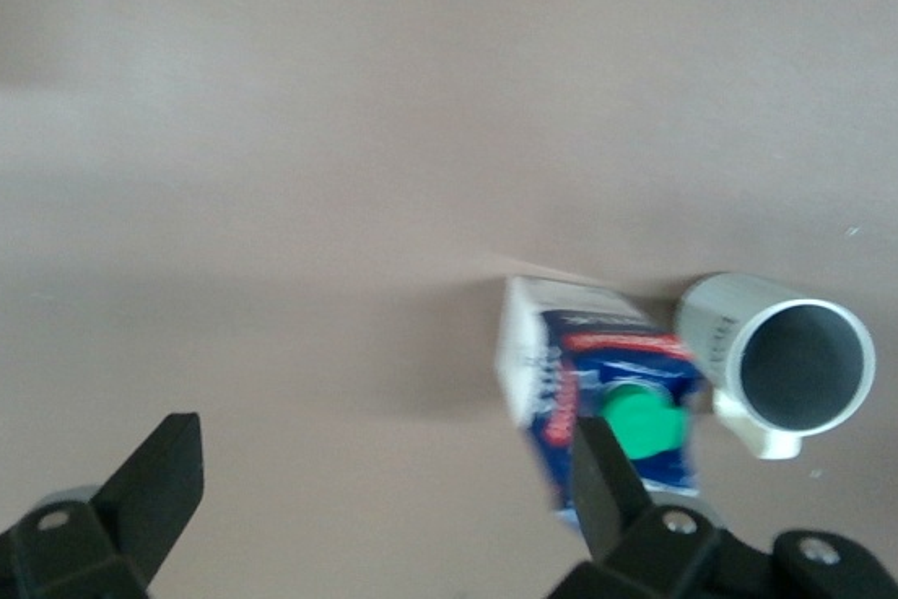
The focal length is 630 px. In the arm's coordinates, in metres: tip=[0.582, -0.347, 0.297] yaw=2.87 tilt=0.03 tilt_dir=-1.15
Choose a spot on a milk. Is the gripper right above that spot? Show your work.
Milk: at (609, 388)
Spot straight below the gripper: (420, 274)
Offset right in the picture ≈ 0.087 m
Offset up in the picture ≈ -0.021 m
Picture right, in the arm's axes = (cos(yaw), sin(yaw)) = (cos(2.87), sin(2.87)) = (-0.963, 0.268)
Picture up, in the arm's axes = (-sin(yaw), cos(yaw)) = (-0.268, -0.963)
Move = offset right · picture right + offset up · picture up = 0.087 · (-0.963, 0.268) + (-0.021) · (-0.268, -0.963) = (-0.078, 0.044) m
Goal = tip + move = (0.582, -0.347) + (-0.078, 0.044) = (0.504, -0.303) m
Length of the move = √((-0.078)² + 0.044²) = 0.090 m
Lined up (within 0.02 m)? 0.090 ≥ 0.02, so no
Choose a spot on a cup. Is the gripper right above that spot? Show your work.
Cup: at (788, 357)
Spot straight below the gripper: (420, 274)
Offset right in the picture ≈ 0.250 m
Offset up in the picture ≈ -0.057 m
Picture right, in the arm's axes = (cos(yaw), sin(yaw)) = (cos(2.87), sin(2.87)) = (-0.963, 0.268)
Picture up, in the arm's axes = (-sin(yaw), cos(yaw)) = (-0.268, -0.963)
Move = offset right · picture right + offset up · picture up = 0.250 · (-0.963, 0.268) + (-0.057) · (-0.268, -0.963) = (-0.225, 0.122) m
Goal = tip + move = (0.582, -0.347) + (-0.225, 0.122) = (0.357, -0.225) m
Length of the move = √((-0.225)² + 0.122²) = 0.256 m
Lined up (within 0.02 m)? 0.256 ≥ 0.02, so no
